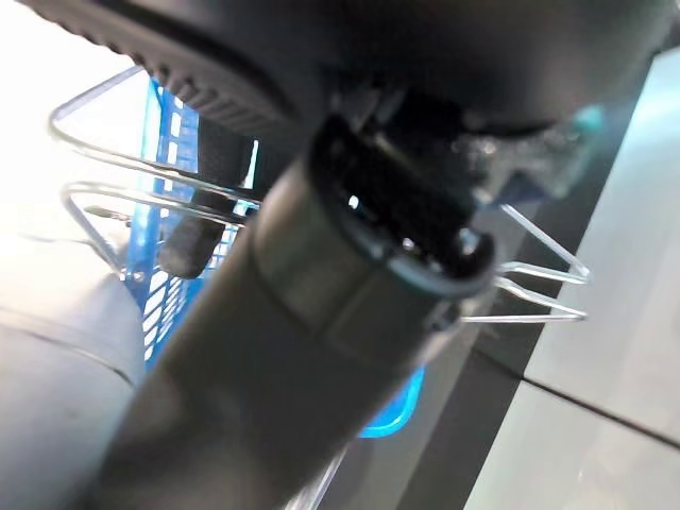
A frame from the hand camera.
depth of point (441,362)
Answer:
55.9 cm
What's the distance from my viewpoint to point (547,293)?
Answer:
65.1 cm
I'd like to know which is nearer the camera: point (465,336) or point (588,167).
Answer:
Point (465,336)
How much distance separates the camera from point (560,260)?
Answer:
65.7 cm
